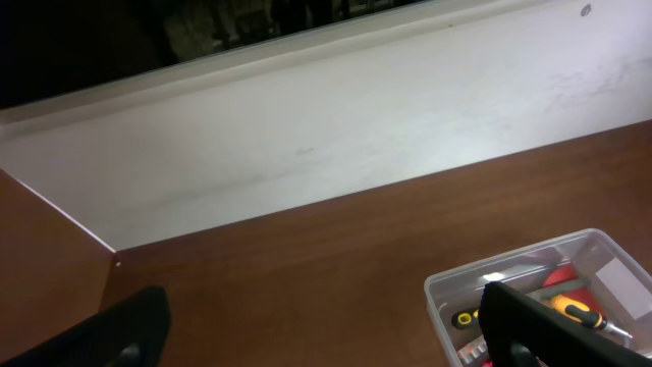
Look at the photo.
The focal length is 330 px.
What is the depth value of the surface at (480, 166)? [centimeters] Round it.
80
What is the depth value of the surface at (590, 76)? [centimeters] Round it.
66
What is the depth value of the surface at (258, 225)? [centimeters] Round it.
79
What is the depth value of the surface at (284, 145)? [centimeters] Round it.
66
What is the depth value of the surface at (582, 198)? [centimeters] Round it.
70
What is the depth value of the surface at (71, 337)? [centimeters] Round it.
6
